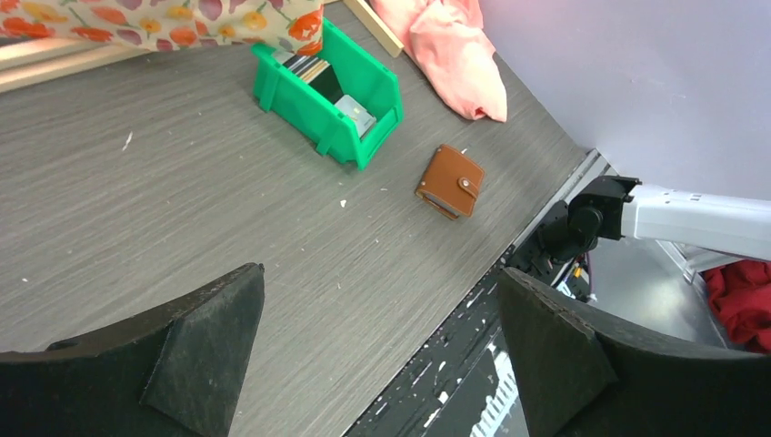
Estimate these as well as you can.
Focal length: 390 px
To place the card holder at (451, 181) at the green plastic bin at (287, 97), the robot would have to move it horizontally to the left in the image.
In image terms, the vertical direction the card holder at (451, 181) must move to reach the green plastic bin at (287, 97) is up.
